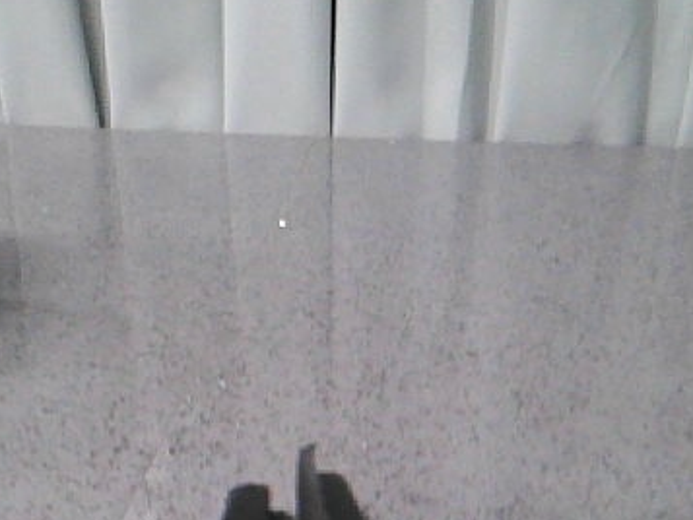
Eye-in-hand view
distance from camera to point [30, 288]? 509 mm
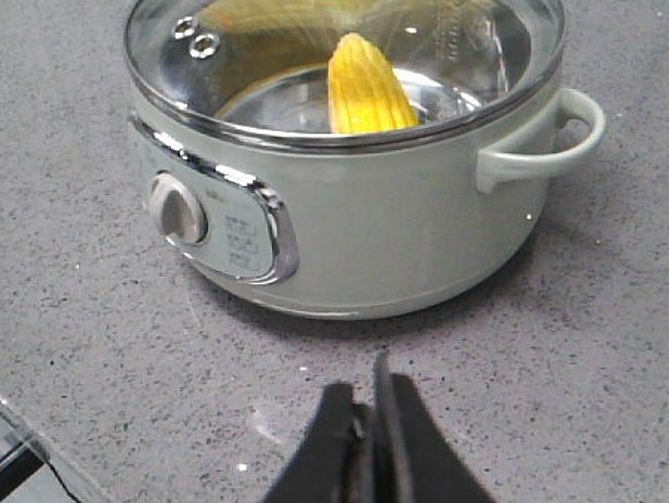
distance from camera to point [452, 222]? 358 mm
